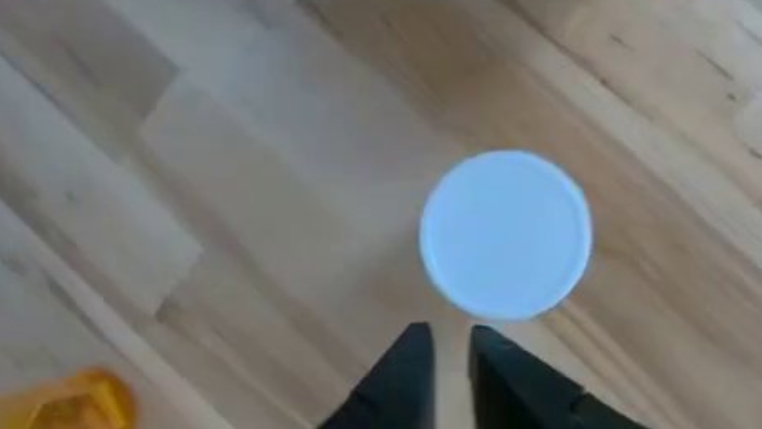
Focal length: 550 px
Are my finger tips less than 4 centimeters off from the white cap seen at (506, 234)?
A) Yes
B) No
A
